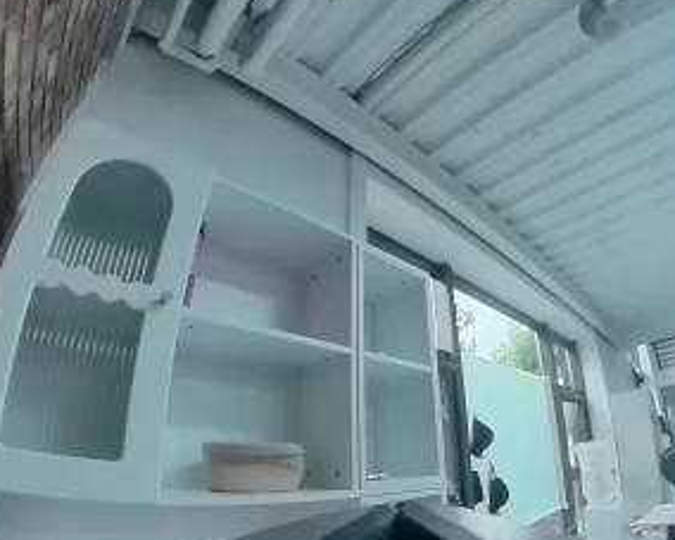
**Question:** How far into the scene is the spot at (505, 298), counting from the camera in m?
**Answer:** 2.91 m

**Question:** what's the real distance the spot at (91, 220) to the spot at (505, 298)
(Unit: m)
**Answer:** 3.00 m

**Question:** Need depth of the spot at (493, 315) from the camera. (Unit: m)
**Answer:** 2.85 m

